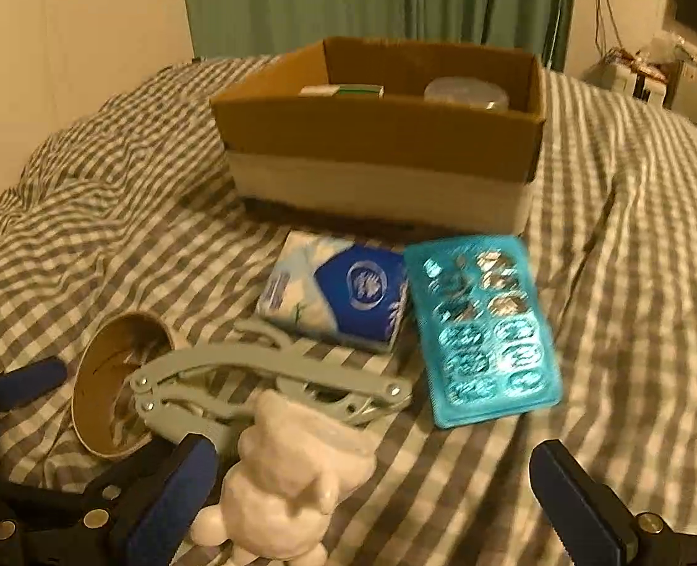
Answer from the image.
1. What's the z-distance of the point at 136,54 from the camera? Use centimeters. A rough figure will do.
Roughly 61 centimeters.
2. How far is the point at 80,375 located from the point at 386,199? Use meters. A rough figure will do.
Roughly 0.22 meters.
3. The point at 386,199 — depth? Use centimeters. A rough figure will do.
Roughly 24 centimeters.
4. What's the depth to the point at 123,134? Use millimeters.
Roughly 439 millimeters.
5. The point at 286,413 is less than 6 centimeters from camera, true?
No.
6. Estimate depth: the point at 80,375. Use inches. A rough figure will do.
Roughly 7 inches.
